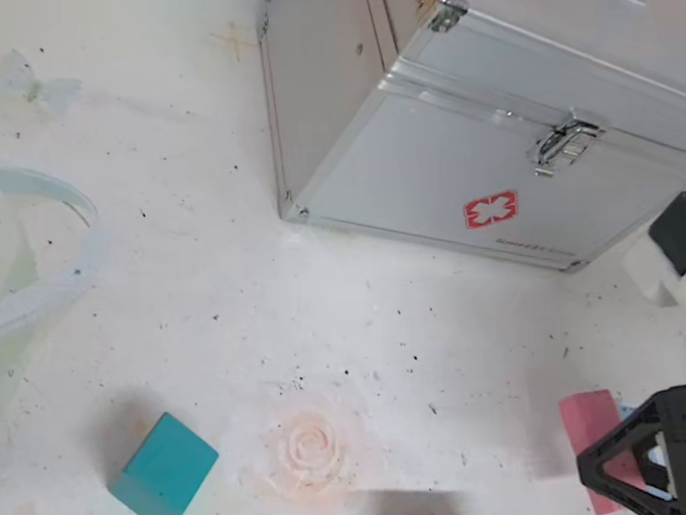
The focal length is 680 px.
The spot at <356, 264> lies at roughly 42 centimeters from the camera.
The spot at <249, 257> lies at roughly 39 centimeters from the camera.
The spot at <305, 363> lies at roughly 37 centimeters from the camera.
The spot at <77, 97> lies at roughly 38 centimeters from the camera.
